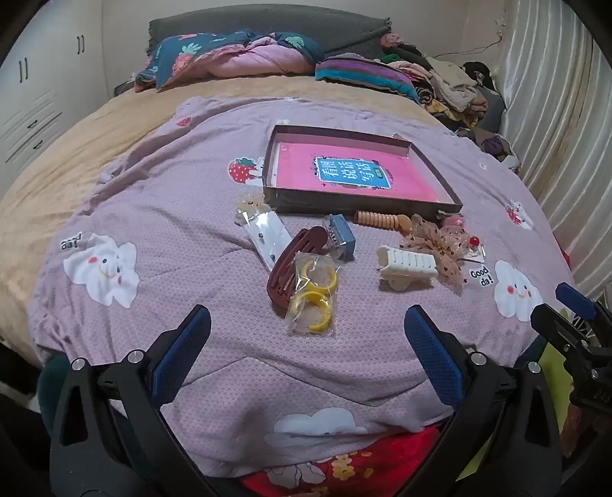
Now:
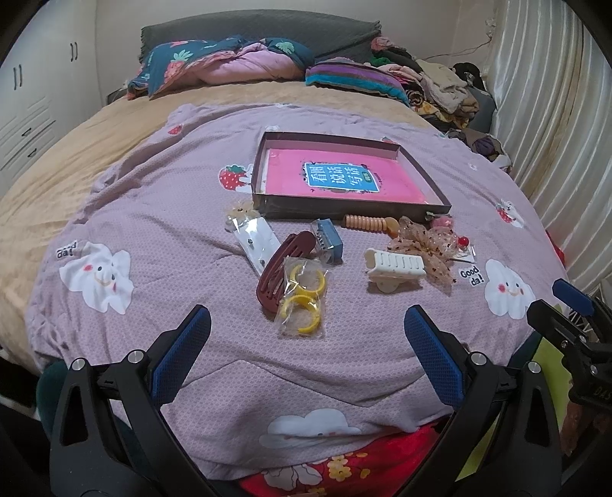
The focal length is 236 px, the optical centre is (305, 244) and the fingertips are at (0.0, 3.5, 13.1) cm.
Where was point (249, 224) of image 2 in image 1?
[260, 218]
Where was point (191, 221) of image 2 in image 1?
[199, 213]
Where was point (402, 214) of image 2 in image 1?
[413, 211]
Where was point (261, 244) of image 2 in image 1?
[272, 238]
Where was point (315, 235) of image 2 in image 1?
[327, 231]
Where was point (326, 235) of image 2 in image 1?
[338, 230]
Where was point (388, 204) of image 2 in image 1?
[399, 201]
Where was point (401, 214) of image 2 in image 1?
[412, 211]
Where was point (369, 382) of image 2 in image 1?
[379, 382]
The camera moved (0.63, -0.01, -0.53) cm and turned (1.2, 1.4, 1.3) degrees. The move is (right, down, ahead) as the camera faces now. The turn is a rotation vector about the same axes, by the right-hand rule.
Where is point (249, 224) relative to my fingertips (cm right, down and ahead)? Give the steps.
Match in image 1: (260, 218)
Lens distortion: small
With the camera's turn undone = (260, 218) rotated by (-1.2, -1.4, -1.3) degrees = (254, 224)
Parallax in x = 254 - 249 = 5 px, too small to triangulate
Depth by eye ≈ 26.7 cm
Right of the camera ≈ -6.5 cm
Down from the camera ≈ -2.2 cm
Offset = (right, down, depth) - fingertips = (-6.5, -2.2, 26.7) - (0.0, 3.5, 13.1) = (-6.5, -5.7, 13.6) cm
Between the fingers? no
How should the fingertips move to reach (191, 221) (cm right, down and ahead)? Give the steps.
Match in image 1: (199, 213)
Lens distortion: small
With the camera's turn undone = (199, 213) rotated by (-1.2, -1.4, -1.3) degrees = (192, 220)
Parallax in x = 192 - 191 = 1 px, too small to triangulate
Depth by eye ≈ 28.3 cm
Right of the camera ≈ -15.0 cm
Down from the camera ≈ -3.0 cm
Offset = (right, down, depth) - fingertips = (-15.0, -3.0, 28.3) - (0.0, 3.5, 13.1) = (-15.0, -6.5, 15.2) cm
Between the fingers? no
